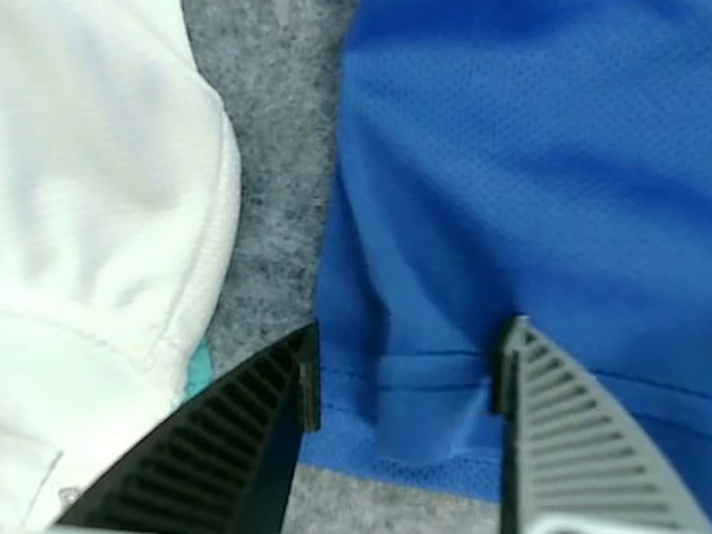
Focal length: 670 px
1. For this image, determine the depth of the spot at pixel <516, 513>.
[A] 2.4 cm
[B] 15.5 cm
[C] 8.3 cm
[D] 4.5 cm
[C]
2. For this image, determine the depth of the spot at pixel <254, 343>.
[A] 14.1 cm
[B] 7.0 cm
[A]
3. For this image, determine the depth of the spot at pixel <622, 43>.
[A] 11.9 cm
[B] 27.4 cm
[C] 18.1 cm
[A]
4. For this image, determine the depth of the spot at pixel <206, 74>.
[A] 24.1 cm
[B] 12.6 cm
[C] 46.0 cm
[B]
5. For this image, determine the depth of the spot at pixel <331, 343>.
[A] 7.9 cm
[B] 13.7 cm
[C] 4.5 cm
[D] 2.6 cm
[B]
